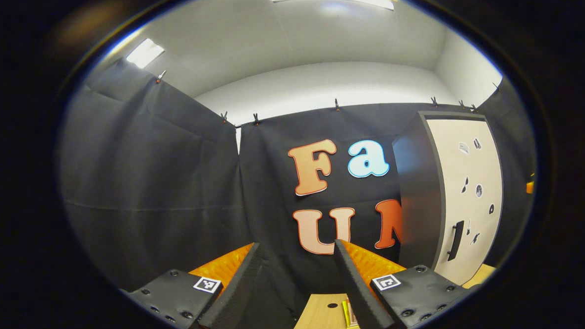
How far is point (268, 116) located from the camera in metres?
1.09

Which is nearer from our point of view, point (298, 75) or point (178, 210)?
point (178, 210)

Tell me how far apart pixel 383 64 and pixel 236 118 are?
173.6 centimetres

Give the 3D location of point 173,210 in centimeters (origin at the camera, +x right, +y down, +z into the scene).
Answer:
(-43.6, 18.1, 43.4)

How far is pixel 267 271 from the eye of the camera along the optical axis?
78.6 cm

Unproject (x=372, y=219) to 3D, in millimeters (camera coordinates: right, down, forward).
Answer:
(411, 320, 699)

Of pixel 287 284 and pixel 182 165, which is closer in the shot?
pixel 182 165

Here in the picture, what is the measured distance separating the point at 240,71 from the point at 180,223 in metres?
1.83

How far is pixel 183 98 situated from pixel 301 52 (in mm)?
1408

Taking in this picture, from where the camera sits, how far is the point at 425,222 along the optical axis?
0.34 metres

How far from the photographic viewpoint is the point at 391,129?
794mm

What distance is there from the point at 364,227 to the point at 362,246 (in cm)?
12.6

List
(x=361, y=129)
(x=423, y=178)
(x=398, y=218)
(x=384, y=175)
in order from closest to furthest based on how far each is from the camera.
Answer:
(x=423, y=178) < (x=398, y=218) < (x=384, y=175) < (x=361, y=129)

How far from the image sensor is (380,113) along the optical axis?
2.771 feet

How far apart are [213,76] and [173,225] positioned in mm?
1884

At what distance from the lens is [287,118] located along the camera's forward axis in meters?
1.03

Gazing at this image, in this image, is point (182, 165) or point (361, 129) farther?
point (361, 129)

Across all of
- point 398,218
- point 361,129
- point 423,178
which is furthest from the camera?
point 361,129

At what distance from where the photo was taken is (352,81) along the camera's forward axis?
1195 mm

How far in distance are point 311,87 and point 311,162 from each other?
0.82 metres

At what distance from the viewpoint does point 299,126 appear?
39.00 inches

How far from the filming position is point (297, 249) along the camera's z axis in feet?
2.67

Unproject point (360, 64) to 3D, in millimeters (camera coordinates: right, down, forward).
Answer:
(725, -1247, 1281)
